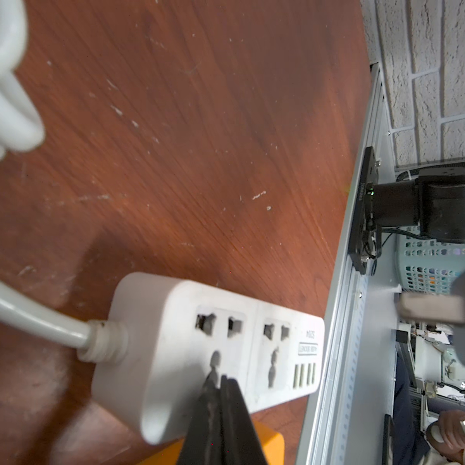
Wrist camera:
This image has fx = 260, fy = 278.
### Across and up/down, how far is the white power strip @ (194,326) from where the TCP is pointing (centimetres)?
0.9 to the left; 2.3 up

